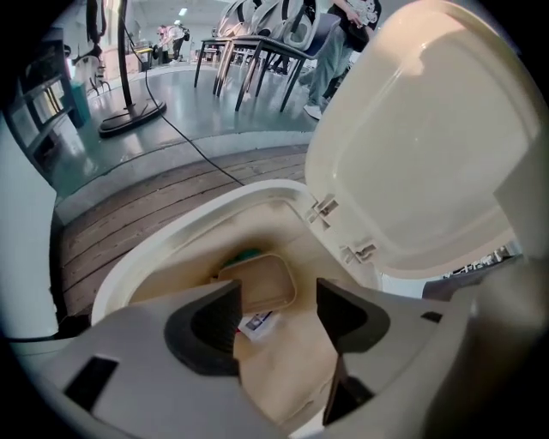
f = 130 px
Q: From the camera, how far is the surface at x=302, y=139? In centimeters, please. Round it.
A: 77
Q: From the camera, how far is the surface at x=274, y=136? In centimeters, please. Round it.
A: 62
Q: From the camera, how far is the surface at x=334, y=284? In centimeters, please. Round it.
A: 8
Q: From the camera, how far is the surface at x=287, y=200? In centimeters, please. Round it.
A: 15
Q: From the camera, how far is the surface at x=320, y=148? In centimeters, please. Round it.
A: 11
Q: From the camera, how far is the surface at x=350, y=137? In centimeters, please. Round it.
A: 10
